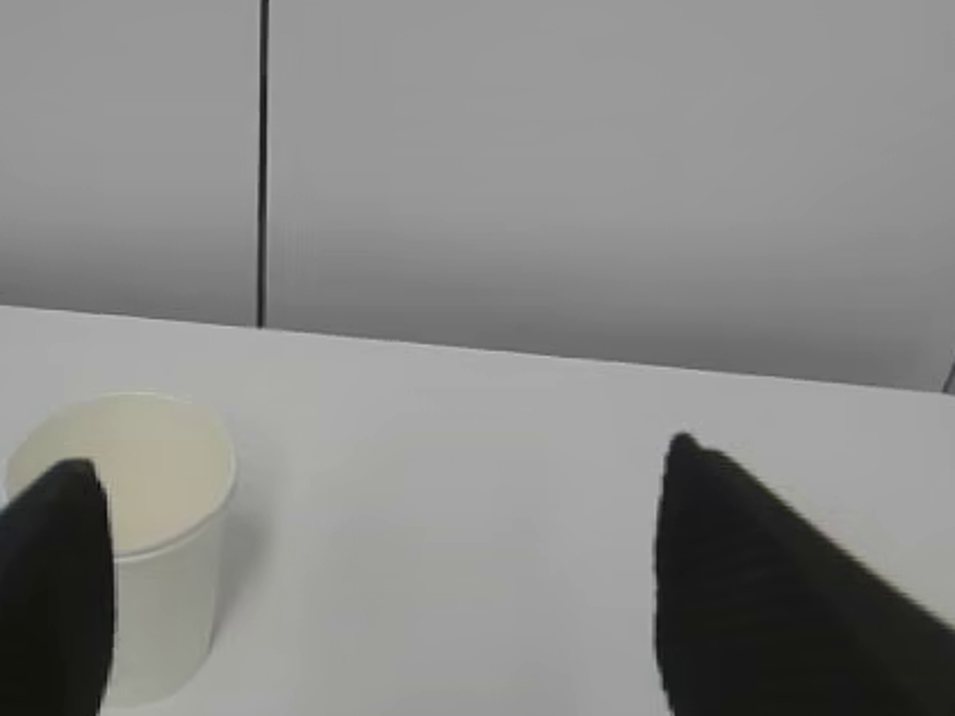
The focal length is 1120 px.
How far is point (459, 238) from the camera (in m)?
0.60
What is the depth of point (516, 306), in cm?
62.6
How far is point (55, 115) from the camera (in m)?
0.56
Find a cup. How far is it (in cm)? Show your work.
Pixel: (160, 450)
Endpoints: (88, 401), (207, 648)
Apparent span = √((207 − 88)² + (648 − 401)²) = 274 px
True span ≈ 9.4 cm
Distance from the camera = focal length × true span / apparent span = 1120 × 9.4 / 274 = 38.4 cm
